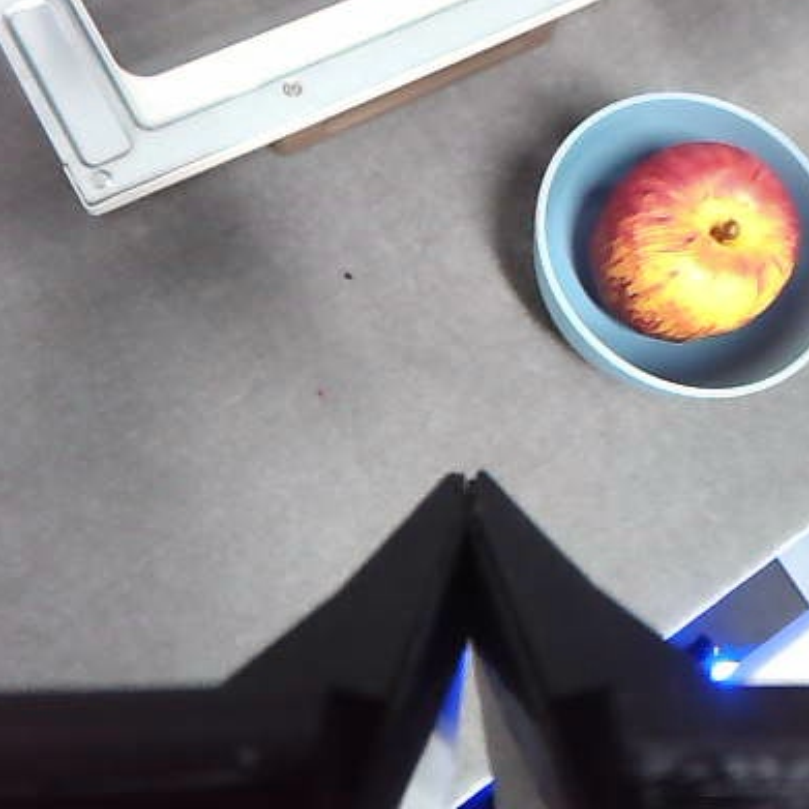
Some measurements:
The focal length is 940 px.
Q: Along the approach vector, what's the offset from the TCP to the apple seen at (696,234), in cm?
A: The apple seen at (696,234) is 21.9 cm ahead.
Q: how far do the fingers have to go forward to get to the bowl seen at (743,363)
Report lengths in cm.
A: 22.5 cm or so.
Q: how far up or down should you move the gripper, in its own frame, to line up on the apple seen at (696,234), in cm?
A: The gripper should go 2.0 cm down.
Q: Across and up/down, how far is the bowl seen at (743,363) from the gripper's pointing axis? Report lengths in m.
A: It's 0.105 m right and 0.073 m down in the gripper's frame.
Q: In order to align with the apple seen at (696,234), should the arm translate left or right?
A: The apple seen at (696,234)? right.
